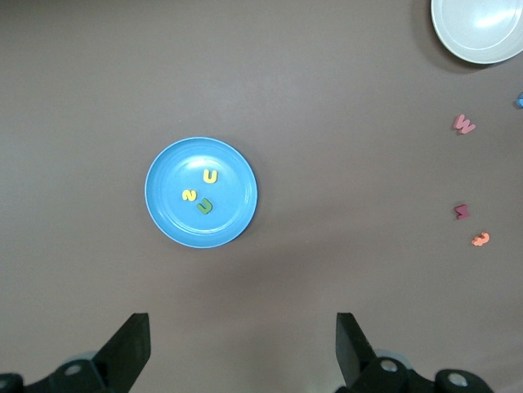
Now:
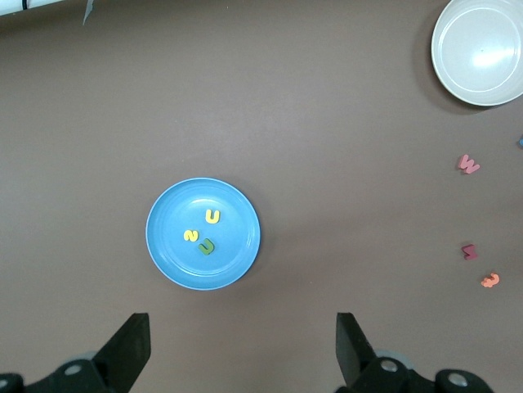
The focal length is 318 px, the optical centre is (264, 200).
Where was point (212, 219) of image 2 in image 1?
[209, 179]
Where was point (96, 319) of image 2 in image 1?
[98, 277]
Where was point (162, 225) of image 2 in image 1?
[160, 185]
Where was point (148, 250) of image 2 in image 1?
[147, 209]
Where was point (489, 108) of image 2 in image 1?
[487, 66]
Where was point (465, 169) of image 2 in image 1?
[460, 130]
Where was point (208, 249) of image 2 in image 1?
[206, 208]
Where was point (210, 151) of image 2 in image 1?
[207, 111]
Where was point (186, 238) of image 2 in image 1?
[185, 198]
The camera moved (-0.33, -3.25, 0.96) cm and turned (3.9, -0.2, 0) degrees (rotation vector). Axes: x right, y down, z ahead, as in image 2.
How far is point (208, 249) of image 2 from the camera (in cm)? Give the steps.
Match in image 1: (206, 208)
Lens distortion: small
Corrected for the turn = (206, 208) rotated by (-3.9, 0.2, 0) degrees = (207, 230)
Disparity in y = 230 − 249 = -19 px
Pixels from centre = 230 − 200 = 30 px
Depth = (focal length × move down − pixels from centre × move ahead) / disparity = (318 × (-3.25) − 30 × 0.96) / (-19) = (-1033.5 − 28.8) / (-19) = -1062.3 / (-19) = 55.9 cm
